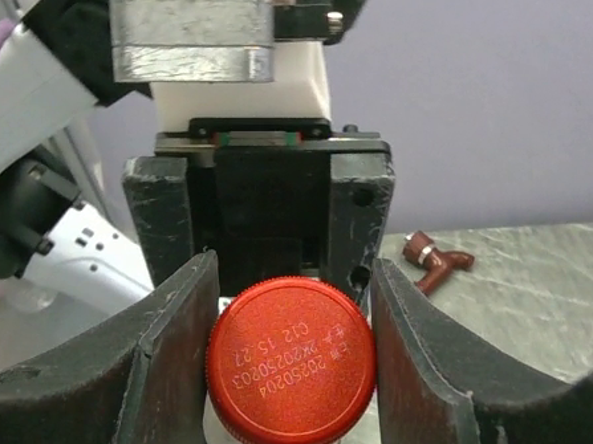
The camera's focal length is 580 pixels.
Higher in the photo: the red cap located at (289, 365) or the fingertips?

the fingertips

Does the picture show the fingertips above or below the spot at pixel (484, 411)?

above

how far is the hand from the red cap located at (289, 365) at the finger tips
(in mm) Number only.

28

